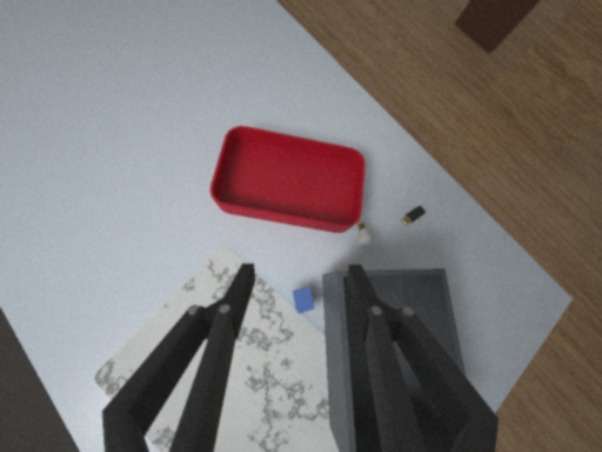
the plug at (413, 214) depth estimate = 13.7 in
the bin at (396, 294) depth estimate = 12.5 in
the spot at (319, 270) depth estimate = 12.6 in
the spot at (416, 227) depth estimate = 13.9 in
the bulb at (365, 236) depth estimate = 12.5 in
the spot at (243, 127) depth estimate = 12.9 in
measured distance the spot at (416, 227) to the plug at (413, 214) = 0.9 in
